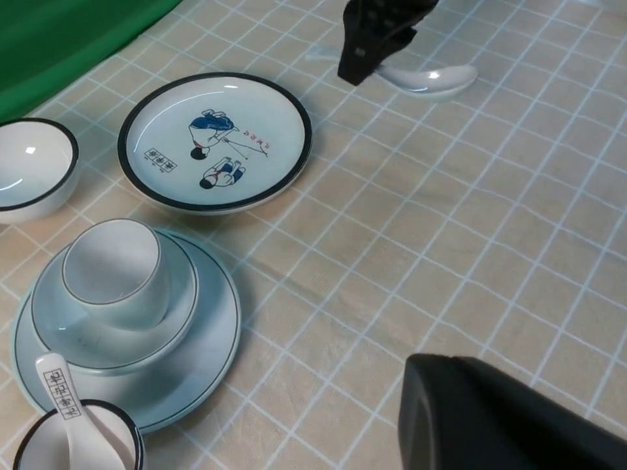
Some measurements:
Which vertical direction in the frame gets the bowl at [13, 168] over to the black-rimmed cup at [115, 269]? Down.
Imagine someone sliding the black-rimmed cup over to the bowl at [13, 168]. Right or left, in the image? Left.
In terms of width, is the black-rimmed cup larger than 10 cm? No.
